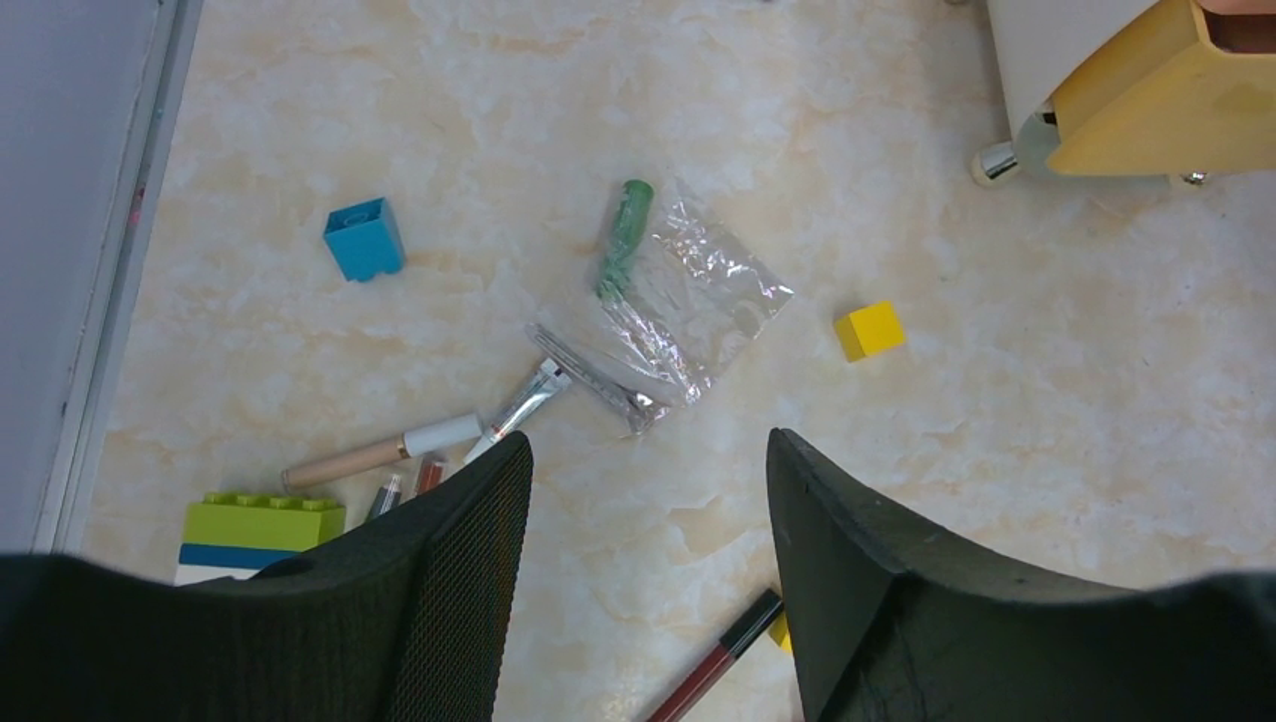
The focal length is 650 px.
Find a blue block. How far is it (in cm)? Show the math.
Pixel: (360, 233)
Endpoints: (353, 207), (374, 277)
Size in pixels = √((374 - 353)² + (277 - 207)²) = 73 px
True size ≈ 4.0 cm
Distance = focal length · true size / size in pixels = 650 · 4.0 / 73 = 35.6 cm
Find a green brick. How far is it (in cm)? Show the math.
Pixel: (232, 519)
Endpoints: (262, 548), (266, 496)
Size in pixels = √((266 - 262)² + (548 - 496)²) = 52 px
True size ≈ 2.5 cm
Distance = focal length · true size / size in pixels = 650 · 2.5 / 52 = 31.2 cm
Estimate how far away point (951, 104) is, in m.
0.401
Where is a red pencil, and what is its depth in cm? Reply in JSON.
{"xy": [751, 624], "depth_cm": 33.5}
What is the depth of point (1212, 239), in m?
0.396
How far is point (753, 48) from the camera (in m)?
0.400
